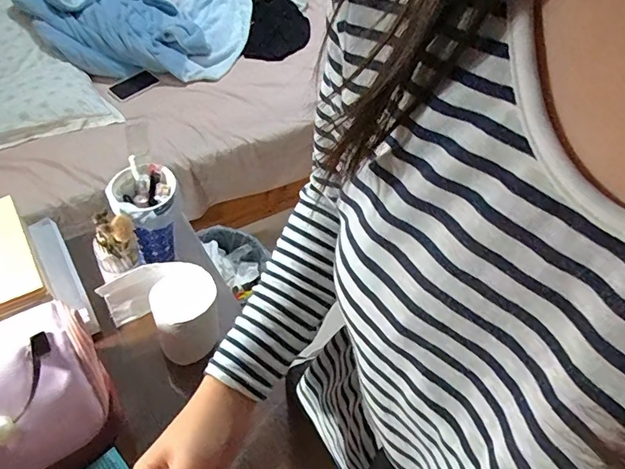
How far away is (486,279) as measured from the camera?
0.660ft

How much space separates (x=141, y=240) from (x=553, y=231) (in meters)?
0.59

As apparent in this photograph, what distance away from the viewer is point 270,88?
63.97 inches

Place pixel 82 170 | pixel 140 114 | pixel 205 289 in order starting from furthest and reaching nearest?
pixel 140 114, pixel 82 170, pixel 205 289

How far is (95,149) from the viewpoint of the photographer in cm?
127.5

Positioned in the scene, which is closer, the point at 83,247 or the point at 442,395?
the point at 442,395

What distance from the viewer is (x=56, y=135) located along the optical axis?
1.28 m

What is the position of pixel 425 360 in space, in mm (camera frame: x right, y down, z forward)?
(54, 61, 237)

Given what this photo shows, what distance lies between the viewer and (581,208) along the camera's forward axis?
169mm

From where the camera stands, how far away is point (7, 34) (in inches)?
57.58

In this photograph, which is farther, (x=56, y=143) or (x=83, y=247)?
(x=56, y=143)

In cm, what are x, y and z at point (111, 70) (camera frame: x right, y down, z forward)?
(-66.1, -54.0, 150.4)

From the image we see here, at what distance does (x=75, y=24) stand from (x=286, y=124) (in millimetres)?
770

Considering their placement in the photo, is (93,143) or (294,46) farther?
(294,46)

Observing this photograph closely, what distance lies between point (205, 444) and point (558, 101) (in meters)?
0.32

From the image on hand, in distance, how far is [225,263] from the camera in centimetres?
134.2

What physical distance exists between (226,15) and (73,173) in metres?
0.94

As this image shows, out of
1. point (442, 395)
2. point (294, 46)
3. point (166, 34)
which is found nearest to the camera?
point (442, 395)

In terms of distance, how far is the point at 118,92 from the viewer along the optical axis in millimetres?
1461

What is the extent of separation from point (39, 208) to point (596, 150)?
1.25m

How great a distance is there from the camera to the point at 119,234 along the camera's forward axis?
0.58 m

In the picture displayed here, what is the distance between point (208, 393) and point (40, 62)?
4.673ft

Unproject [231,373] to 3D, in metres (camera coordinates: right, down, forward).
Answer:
(-0.066, 0.112, 0.384)
